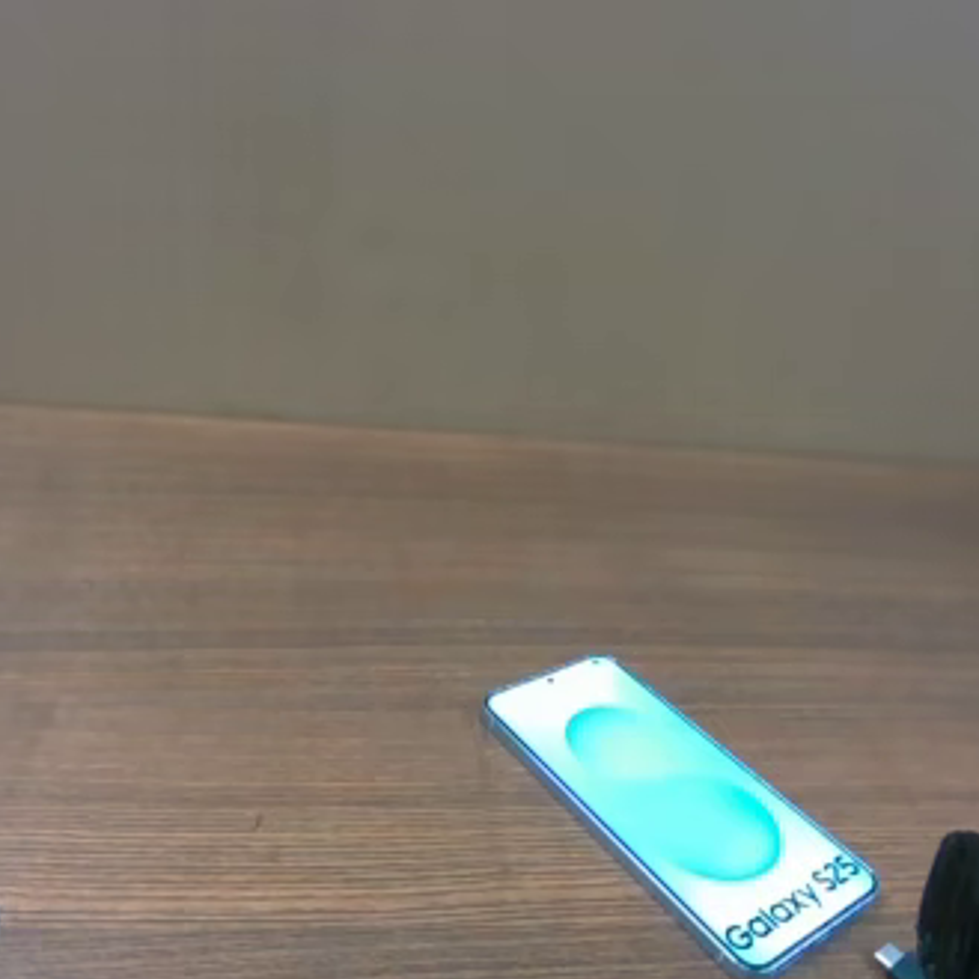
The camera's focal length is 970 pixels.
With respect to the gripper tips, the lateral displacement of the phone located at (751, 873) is 9.5 centimeters right.
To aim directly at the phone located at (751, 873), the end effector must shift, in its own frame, down.
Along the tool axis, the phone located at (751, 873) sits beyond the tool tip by 17.1 centimeters.
